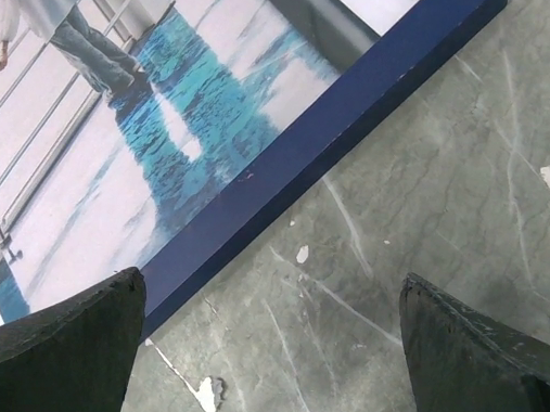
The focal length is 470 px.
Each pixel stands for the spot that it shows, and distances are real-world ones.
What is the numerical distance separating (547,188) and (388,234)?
6.4cm

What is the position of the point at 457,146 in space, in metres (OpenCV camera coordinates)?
(0.076, -0.025, 0.194)

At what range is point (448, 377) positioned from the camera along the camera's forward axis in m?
0.099

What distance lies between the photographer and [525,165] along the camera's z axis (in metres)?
0.182

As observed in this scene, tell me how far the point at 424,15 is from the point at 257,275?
0.442 ft

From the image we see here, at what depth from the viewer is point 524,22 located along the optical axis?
19.3 centimetres

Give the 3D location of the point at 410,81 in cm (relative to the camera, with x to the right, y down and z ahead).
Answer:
(5.8, -5.3, 20.0)

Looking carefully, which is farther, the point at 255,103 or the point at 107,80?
the point at 107,80

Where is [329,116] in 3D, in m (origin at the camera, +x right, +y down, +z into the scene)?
(0.024, -0.039, 0.204)

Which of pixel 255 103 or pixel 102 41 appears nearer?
pixel 255 103

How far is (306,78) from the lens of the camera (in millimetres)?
217

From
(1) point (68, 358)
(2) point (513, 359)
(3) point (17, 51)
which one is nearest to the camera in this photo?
(2) point (513, 359)

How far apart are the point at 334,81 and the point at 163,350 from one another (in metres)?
0.153

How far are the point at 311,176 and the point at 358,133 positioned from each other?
1.09 inches

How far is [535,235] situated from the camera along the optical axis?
17.6 centimetres

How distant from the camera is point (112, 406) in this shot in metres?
0.122

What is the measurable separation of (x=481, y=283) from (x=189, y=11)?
19.7 centimetres

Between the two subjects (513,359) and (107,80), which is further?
(107,80)

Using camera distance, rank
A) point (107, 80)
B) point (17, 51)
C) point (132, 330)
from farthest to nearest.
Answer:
point (17, 51), point (107, 80), point (132, 330)

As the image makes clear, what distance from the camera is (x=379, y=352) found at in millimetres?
191

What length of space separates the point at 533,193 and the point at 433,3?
0.290 ft

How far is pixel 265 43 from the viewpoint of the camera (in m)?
0.230

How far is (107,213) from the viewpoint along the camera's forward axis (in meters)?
0.249
